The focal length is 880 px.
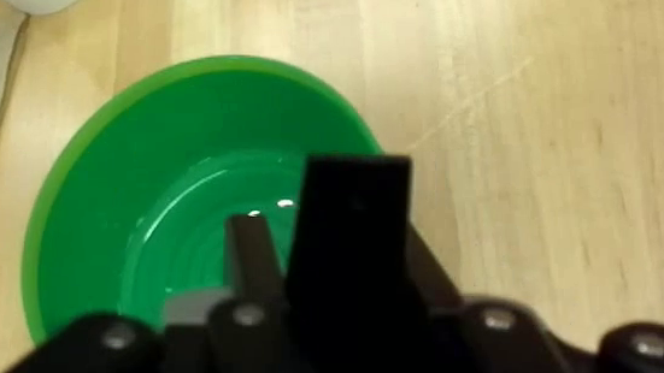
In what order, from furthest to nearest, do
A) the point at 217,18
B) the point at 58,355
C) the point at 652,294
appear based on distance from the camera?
1. the point at 217,18
2. the point at 652,294
3. the point at 58,355

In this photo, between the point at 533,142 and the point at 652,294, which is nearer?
the point at 652,294

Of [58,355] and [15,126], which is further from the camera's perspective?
[15,126]

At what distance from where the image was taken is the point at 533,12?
12.73 inches

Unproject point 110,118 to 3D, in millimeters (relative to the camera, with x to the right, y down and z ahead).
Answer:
(-74, -23, 288)

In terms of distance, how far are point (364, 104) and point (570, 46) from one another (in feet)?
0.231

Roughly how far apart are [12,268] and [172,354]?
0.253 meters

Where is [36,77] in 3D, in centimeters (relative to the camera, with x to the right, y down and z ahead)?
(-13.4, -5.0, 38.6)

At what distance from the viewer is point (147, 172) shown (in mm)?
306

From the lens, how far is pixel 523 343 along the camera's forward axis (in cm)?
12.8

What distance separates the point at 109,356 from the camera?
11.0 centimetres

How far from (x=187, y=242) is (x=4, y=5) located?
179 mm

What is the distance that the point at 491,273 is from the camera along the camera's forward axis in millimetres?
293

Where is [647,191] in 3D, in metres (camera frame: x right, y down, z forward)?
(0.093, 0.002, 0.289)

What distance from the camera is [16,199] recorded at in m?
0.365

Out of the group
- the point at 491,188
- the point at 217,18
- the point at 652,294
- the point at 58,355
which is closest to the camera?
the point at 58,355

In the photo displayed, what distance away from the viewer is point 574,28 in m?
0.317

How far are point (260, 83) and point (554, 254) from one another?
10.5 cm

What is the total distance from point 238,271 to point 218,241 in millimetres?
164

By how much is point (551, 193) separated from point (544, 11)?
0.067 m

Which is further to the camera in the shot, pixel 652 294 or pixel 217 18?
pixel 217 18

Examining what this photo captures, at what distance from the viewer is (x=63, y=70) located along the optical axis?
383 mm

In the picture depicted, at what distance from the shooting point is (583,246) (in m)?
0.288
